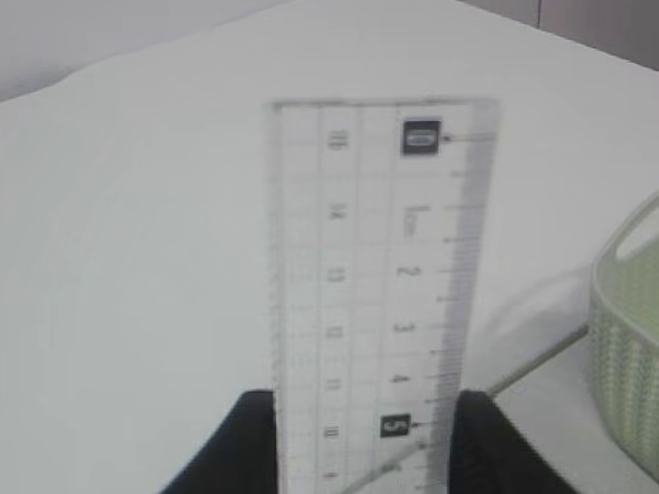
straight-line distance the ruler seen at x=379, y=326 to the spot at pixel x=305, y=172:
0.029 metres
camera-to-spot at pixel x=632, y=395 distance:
0.288 metres
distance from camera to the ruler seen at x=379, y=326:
0.111 metres
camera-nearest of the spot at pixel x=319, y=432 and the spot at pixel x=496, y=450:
the spot at pixel x=496, y=450
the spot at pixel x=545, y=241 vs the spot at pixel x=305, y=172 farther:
the spot at pixel x=545, y=241
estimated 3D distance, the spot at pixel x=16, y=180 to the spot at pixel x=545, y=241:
0.425 metres
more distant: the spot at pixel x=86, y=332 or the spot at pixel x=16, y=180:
the spot at pixel x=16, y=180
